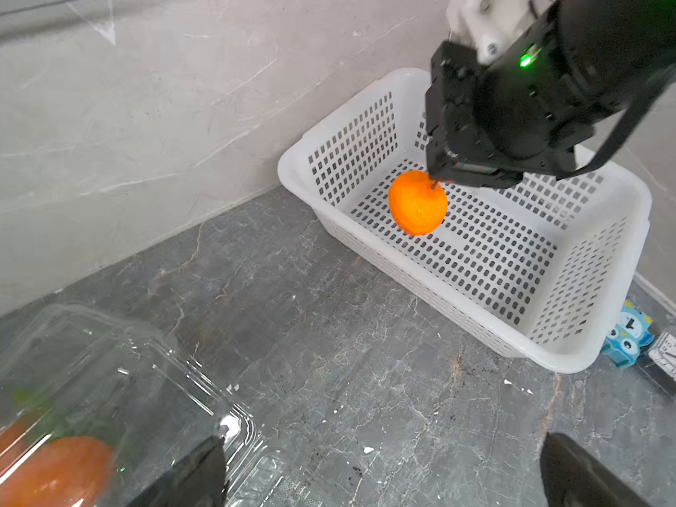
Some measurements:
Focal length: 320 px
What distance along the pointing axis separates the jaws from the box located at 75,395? About 17.0 cm, forward only.
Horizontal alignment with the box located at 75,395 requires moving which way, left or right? Should be left.
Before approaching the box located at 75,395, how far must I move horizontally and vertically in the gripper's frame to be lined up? You'd move 30.3 cm to the left and 15.1 cm down.
